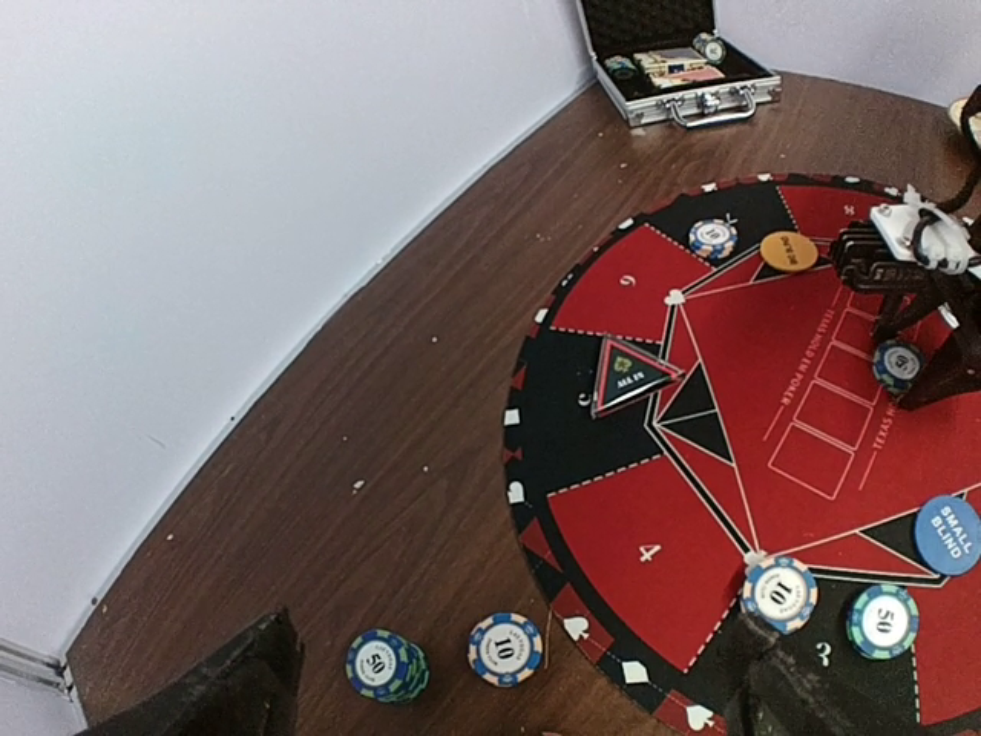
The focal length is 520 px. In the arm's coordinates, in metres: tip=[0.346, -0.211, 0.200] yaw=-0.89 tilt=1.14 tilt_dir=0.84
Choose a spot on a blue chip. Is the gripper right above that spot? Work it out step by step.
Blue chip: pixel (948, 525)
Spot straight below the gripper: (620, 704)
Error right in the image ≈ 0.203 m
Error up in the image ≈ 0.058 m
Image right, in the arm's axes = (cos(yaw), sin(yaw)) = (cos(-0.89), sin(-0.89)) = (0.629, -0.777)
Image up, in the arm's axes = (-sin(yaw), cos(yaw)) = (0.777, 0.629)
Move = error right × image right + error up × image up = 0.203 × (0.629, -0.777) + 0.058 × (0.777, 0.629) = (0.173, -0.121) m
Target = tip + move = (0.346, -0.211) + (0.173, -0.121) = (0.519, -0.332) m
Distance to move = √(0.173² + (-0.121)²) = 0.211 m
Lined up (within 0.02 m)? 0.211 ≥ 0.02, so no
